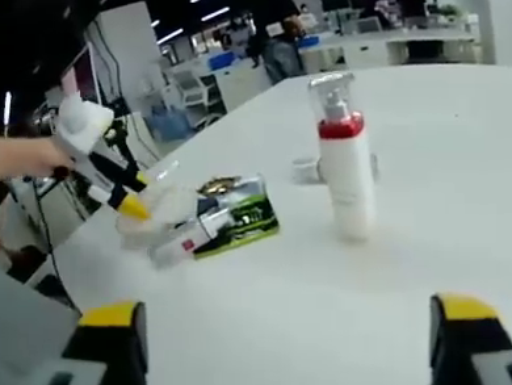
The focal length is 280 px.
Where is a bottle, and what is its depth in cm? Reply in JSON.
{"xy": [340, 125], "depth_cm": 22.5}
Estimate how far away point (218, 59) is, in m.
3.05
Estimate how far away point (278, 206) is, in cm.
37.4
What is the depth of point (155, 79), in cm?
357.0
